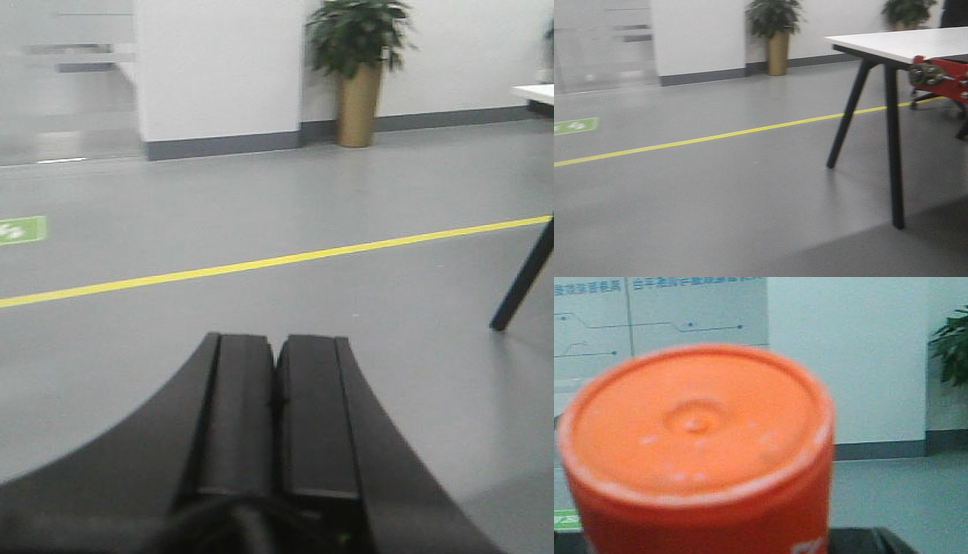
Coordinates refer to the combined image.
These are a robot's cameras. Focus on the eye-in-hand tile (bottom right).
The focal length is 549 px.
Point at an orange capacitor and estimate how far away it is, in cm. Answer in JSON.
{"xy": [699, 503], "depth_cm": 7.5}
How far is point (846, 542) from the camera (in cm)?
10.0
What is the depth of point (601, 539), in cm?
8.2
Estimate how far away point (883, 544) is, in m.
0.098
